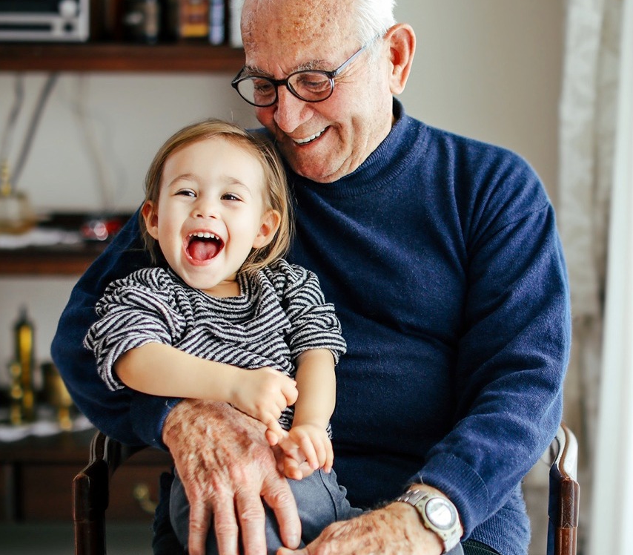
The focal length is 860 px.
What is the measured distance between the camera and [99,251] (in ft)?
8.90

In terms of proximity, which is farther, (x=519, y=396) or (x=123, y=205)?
(x=123, y=205)

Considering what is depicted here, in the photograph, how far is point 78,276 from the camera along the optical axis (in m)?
2.84

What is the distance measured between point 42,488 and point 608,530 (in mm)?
1726

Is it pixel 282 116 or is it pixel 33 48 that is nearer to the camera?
pixel 282 116

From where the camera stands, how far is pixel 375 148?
152 centimetres

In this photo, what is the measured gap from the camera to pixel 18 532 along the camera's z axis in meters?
3.25

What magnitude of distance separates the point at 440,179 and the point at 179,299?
0.51m

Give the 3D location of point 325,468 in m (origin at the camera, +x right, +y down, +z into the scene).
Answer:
(0.01, 0.27, 1.20)

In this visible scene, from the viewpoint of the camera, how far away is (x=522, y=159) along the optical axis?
1.53 meters

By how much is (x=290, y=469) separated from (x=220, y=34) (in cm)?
193

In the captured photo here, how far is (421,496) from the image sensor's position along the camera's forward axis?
115 cm

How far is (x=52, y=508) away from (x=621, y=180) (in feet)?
6.58

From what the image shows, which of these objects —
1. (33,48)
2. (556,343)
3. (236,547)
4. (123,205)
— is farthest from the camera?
(123,205)

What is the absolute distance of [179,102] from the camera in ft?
10.3

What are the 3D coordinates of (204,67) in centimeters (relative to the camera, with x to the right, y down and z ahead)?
(-36, -67, 273)

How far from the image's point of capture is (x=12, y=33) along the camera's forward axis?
272cm

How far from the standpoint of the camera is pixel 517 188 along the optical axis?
1.47 m

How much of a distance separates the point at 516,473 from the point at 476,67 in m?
1.85

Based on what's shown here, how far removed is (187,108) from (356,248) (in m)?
1.83

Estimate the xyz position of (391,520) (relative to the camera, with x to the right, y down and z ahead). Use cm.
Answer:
(10, 32, 113)

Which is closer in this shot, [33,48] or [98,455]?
[98,455]

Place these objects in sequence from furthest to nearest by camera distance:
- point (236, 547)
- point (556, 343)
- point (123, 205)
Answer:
point (123, 205) → point (556, 343) → point (236, 547)
